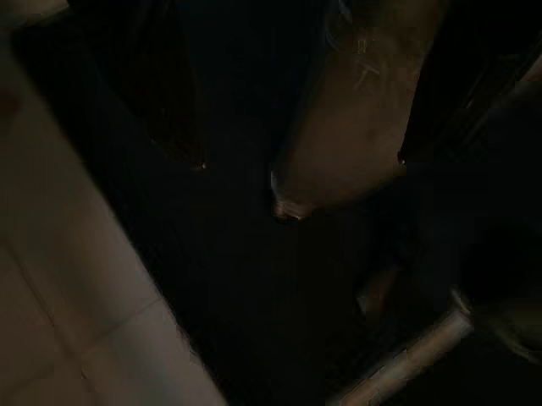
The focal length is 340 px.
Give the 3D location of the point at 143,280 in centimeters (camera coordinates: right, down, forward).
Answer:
(-21.9, 12.9, 58.4)

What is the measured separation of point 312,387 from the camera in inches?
22.28

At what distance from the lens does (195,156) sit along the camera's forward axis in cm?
10.4

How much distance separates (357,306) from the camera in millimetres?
600

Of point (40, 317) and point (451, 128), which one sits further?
point (40, 317)

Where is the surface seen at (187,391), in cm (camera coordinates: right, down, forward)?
(-13.7, 31.0, 55.8)

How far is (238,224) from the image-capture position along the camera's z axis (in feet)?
1.995

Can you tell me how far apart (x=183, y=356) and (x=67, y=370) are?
190 millimetres

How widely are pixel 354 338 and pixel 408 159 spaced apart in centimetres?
55.7

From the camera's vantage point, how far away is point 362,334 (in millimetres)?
593

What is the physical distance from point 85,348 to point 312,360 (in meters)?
0.386

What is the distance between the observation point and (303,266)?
60.4 centimetres

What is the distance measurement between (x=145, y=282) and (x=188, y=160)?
0.537 m

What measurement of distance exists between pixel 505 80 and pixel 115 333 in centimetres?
63.5

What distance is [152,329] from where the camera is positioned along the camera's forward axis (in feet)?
1.876

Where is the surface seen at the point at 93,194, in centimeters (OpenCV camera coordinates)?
(-31.6, -2.1, 60.4)

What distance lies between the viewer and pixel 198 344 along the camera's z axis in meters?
0.569

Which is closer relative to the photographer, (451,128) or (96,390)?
(451,128)

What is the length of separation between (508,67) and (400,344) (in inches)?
24.50

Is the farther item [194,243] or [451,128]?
[194,243]

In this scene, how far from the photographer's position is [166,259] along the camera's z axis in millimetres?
589
